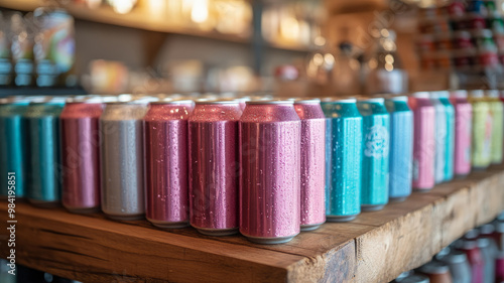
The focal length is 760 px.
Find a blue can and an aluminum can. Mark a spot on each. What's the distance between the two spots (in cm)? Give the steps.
Blue can: pixel (343, 159), depth ≈ 93.7 cm
Aluminum can: pixel (270, 171), depth ≈ 84.5 cm
Gap in the image plane ≈ 9.2 cm
Depth gap = 93.7 − 84.5 = 9.2 cm
Straight-line distance = √(gap in the image plane² + depth gap²) = √(9.2² + 9.2²) = 13.0 cm
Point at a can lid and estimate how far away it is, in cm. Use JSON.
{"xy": [271, 102], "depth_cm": 84.8}
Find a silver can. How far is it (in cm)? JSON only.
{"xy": [123, 160], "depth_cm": 95.3}
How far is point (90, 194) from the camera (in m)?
1.002
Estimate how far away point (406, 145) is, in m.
1.052
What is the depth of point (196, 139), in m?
0.879
